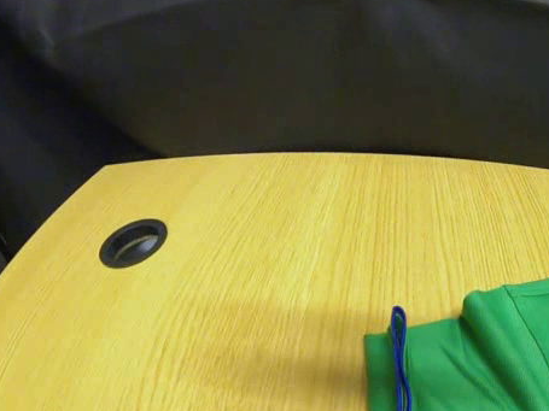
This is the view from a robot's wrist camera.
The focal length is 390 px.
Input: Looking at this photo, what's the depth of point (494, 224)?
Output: approx. 22.0 cm
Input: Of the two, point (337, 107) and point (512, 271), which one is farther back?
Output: point (337, 107)
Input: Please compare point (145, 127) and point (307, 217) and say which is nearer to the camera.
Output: point (307, 217)
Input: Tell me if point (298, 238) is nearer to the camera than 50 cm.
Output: yes
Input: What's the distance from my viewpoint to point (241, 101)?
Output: approx. 33.6 cm
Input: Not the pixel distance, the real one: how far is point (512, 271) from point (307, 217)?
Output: approx. 13.4 cm
